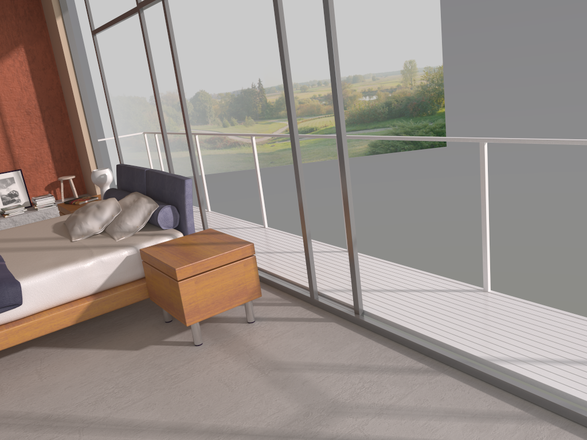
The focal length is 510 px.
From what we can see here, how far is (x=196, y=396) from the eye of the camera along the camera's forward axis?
2739 mm

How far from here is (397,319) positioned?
3121mm

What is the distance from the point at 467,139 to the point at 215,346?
2.05 metres

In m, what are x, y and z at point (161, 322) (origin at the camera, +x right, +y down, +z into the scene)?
(-0.95, 0.74, 3.68)

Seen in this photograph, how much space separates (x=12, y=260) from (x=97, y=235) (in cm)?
63

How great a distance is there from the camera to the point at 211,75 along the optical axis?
2331 centimetres

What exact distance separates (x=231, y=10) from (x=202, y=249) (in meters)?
21.5

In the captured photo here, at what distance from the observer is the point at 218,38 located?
899 inches

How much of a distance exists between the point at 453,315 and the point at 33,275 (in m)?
2.67

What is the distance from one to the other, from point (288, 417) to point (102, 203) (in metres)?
2.59

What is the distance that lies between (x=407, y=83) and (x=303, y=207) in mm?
21054

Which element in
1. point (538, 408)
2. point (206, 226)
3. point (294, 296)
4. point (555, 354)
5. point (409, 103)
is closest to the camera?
point (538, 408)

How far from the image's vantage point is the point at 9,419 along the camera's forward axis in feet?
9.01

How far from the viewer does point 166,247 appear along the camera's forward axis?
3520mm

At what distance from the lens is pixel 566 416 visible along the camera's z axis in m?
2.22

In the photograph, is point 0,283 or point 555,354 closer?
point 555,354

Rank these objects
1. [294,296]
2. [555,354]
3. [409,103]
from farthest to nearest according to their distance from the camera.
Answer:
1. [409,103]
2. [294,296]
3. [555,354]

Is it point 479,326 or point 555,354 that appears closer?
point 555,354

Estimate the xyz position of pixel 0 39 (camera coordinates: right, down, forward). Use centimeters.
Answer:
(-398, -246, 692)

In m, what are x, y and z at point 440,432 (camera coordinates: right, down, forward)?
(0.65, 0.94, 2.24)

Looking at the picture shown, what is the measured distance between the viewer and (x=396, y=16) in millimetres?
22182

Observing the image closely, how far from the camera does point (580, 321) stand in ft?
9.32
